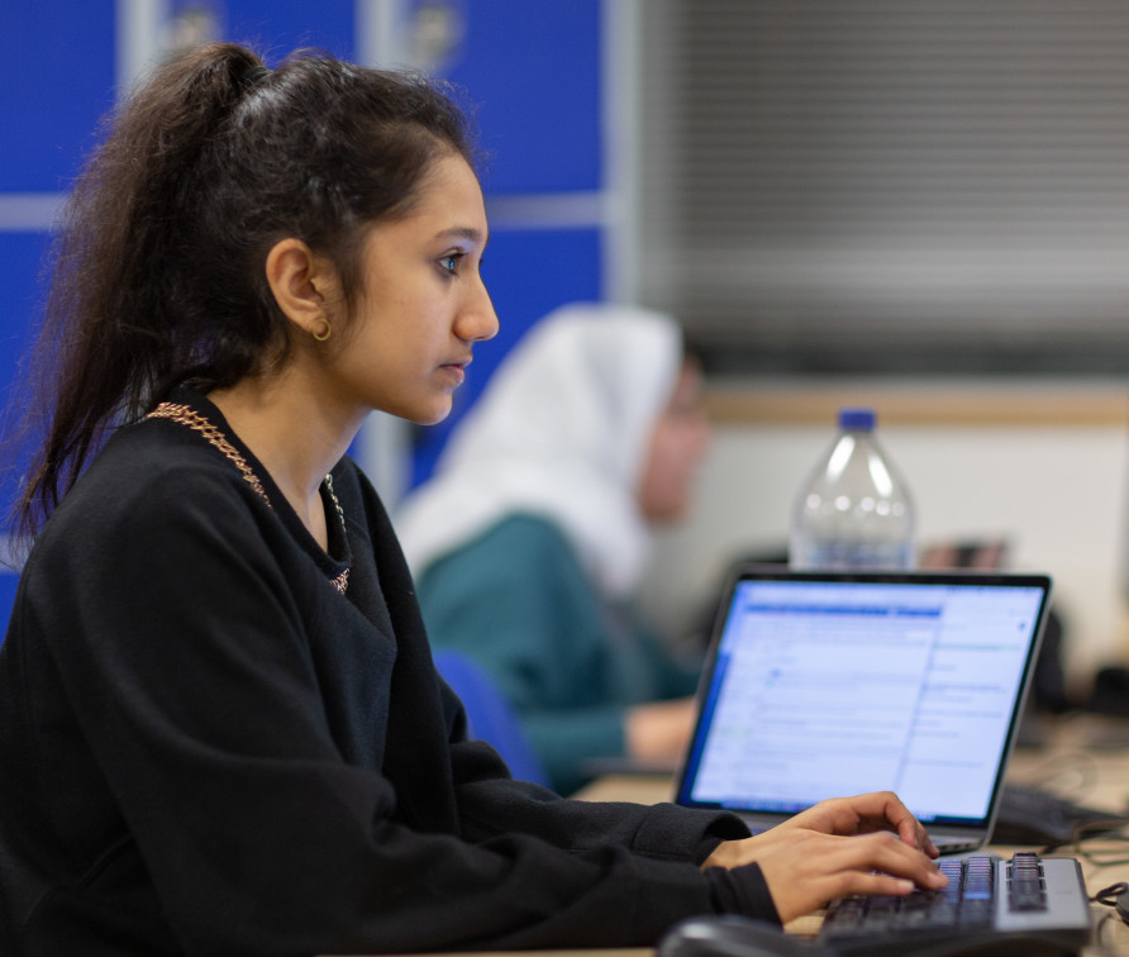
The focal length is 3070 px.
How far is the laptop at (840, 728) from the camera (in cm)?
278.5
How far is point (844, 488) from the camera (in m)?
4.09
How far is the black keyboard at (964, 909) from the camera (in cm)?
195.6
